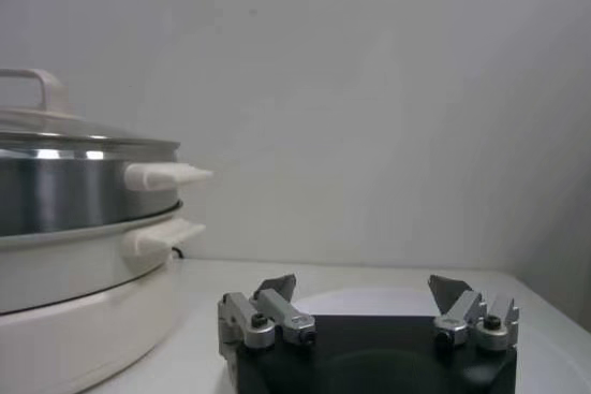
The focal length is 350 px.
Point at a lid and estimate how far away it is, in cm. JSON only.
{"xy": [46, 123], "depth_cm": 28.1}
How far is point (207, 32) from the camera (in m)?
0.627
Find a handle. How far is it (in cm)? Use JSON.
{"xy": [146, 176], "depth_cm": 29.9}
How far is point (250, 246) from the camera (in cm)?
68.0
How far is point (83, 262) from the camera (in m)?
0.280
